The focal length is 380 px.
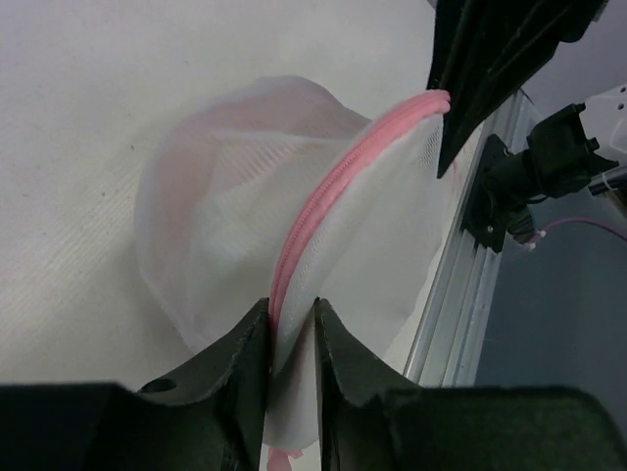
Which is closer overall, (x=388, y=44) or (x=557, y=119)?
(x=557, y=119)

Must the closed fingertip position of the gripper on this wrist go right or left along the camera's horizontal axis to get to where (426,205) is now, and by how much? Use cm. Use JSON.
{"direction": "right", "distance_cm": 5.7}

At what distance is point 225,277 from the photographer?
0.159m

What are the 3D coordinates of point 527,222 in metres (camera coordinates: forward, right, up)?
(0.543, 0.298, 0.023)

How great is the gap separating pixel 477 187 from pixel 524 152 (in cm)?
7.1

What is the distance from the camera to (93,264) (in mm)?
248

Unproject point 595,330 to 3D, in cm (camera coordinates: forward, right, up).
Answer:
(59.9, 43.7, -14.5)

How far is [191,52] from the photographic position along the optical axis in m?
0.338

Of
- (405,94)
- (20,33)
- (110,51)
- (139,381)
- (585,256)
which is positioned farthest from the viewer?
(585,256)

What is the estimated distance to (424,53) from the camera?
56.2 cm

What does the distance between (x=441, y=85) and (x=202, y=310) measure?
5.30 inches

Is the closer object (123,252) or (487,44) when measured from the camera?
(487,44)

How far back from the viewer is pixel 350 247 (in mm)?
142

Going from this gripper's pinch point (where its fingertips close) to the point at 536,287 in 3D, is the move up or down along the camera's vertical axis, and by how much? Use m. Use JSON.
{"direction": "down", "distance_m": 0.047}

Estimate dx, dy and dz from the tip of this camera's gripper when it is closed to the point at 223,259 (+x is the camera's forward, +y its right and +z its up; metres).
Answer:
(0.011, -0.032, 0.016)

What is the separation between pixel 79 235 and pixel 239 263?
0.155 m

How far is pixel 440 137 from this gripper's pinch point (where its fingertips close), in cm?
8.5

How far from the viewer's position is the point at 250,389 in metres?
0.068

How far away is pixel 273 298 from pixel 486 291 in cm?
41.3

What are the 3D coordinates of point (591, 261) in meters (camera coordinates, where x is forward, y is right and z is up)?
(0.663, 0.476, -0.040)

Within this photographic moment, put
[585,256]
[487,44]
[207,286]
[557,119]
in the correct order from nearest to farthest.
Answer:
[487,44]
[207,286]
[557,119]
[585,256]

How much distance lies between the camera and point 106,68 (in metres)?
0.291

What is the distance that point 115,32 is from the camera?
0.995 feet

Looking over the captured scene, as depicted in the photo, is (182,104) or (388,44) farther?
(388,44)

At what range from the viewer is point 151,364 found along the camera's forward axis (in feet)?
0.819

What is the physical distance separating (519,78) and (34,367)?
0.950ft

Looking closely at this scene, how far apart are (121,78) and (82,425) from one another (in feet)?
1.075
